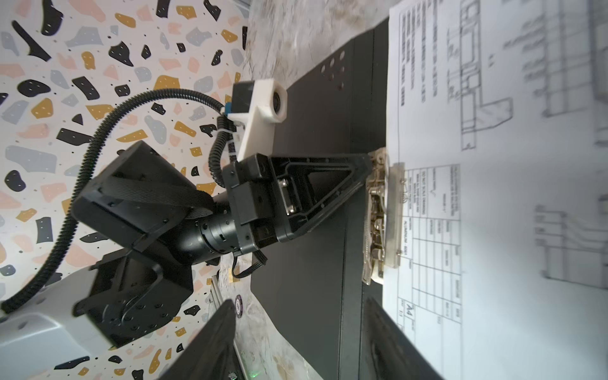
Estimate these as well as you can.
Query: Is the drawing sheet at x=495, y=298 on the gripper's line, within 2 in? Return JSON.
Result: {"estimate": false}
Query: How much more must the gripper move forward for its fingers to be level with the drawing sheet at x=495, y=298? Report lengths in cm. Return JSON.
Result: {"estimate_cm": 1.0}
